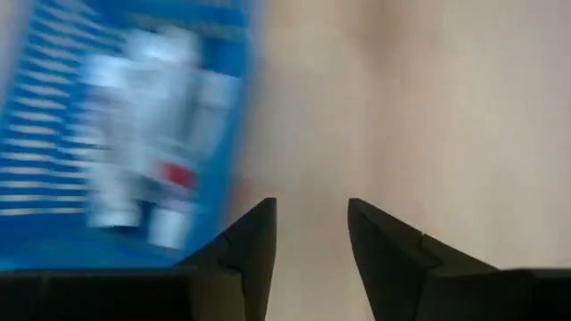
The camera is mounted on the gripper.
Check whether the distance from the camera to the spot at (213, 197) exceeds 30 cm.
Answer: No
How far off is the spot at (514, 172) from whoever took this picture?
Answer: 15.8 cm
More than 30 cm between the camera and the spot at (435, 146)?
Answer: No
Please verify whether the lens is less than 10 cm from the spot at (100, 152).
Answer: No
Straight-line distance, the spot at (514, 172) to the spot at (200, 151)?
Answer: 17.5 cm
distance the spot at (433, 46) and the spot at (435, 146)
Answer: 6.1 cm
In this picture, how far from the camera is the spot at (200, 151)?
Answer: 16.1 cm
